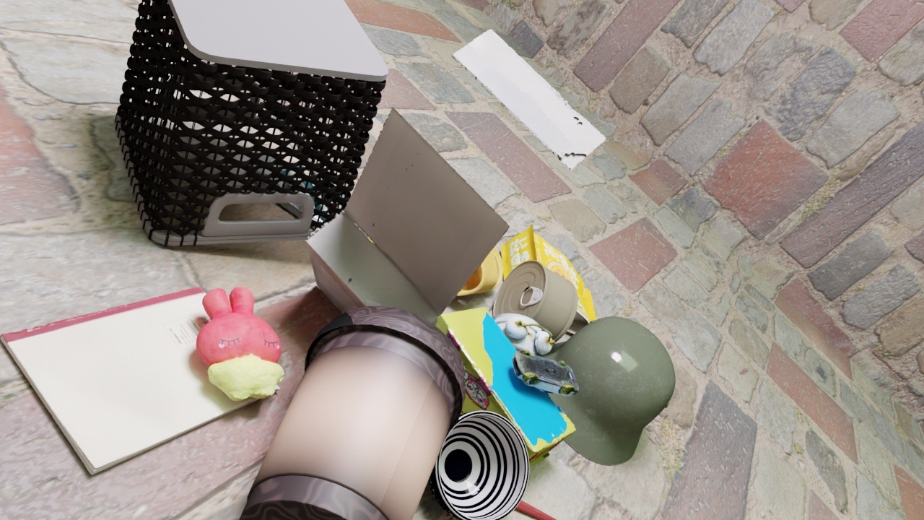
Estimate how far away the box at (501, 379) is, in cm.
89.3
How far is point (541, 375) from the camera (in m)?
0.87
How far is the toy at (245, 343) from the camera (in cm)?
68.4
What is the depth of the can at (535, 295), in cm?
108.1
